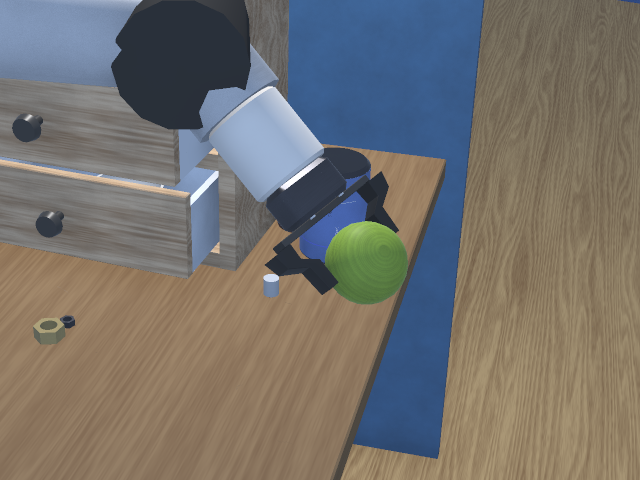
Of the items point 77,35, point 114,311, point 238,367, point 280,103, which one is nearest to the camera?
point 77,35

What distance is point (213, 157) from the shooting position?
3.799 feet

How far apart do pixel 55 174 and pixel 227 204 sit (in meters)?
0.177

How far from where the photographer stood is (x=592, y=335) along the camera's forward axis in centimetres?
232.2

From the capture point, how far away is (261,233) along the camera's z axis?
1.277 metres

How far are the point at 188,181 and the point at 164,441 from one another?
0.416 m

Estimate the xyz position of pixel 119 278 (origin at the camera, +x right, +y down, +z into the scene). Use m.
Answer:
(-0.211, 0.040, 1.194)

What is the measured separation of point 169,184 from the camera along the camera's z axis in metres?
1.085

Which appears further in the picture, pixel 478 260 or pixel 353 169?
pixel 478 260

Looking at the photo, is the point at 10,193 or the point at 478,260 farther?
the point at 478,260

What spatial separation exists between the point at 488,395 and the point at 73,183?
118.7 cm

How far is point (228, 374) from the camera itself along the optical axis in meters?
1.049

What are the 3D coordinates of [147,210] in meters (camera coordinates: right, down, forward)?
(-0.172, -0.029, 1.135)

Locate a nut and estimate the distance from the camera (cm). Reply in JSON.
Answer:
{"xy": [49, 331], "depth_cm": 107.9}

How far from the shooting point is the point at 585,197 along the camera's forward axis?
9.445ft

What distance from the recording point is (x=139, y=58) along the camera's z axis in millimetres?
842

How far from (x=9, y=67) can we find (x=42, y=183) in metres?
0.351

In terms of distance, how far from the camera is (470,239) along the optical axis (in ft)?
8.749
